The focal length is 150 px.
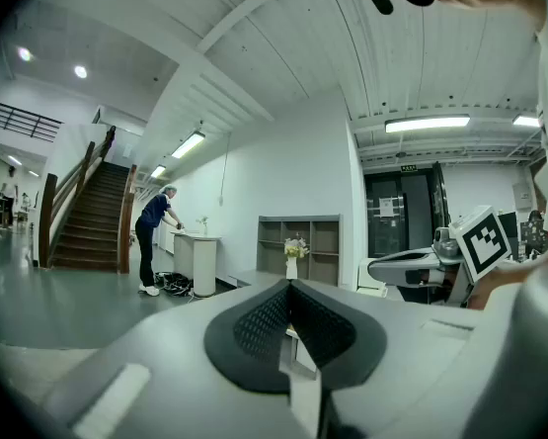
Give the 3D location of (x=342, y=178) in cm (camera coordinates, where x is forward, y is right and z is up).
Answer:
(121.1, 60.7, 36.3)

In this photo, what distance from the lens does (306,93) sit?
1439 mm

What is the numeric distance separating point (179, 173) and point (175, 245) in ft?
8.560

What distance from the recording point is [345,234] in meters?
1.166

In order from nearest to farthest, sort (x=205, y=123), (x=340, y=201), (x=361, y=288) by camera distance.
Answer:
(x=340, y=201) → (x=361, y=288) → (x=205, y=123)

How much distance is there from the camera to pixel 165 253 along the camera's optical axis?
365.2 centimetres

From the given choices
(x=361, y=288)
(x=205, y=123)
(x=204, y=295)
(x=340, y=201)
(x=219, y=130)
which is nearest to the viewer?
(x=340, y=201)

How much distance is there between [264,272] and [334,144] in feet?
4.830

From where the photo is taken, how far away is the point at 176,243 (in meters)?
2.090

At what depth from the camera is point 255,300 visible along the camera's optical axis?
0.082 meters

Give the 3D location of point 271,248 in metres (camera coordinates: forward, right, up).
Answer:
(1.607, -0.034, -0.316)

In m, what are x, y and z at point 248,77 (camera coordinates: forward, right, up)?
(1.262, -0.331, 1.593)

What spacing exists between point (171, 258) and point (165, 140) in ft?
8.781

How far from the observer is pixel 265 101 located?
1.577m

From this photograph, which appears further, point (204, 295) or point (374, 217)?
point (374, 217)

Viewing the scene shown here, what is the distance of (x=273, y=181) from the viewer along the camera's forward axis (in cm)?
167.9

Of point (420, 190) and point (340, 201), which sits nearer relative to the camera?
point (340, 201)

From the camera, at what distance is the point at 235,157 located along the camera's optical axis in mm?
2182

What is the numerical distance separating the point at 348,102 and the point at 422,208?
9.639 feet

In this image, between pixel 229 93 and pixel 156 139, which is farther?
pixel 156 139

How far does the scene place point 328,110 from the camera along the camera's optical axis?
4.329ft

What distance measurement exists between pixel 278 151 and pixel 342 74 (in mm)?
1160

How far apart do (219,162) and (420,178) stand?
4395mm
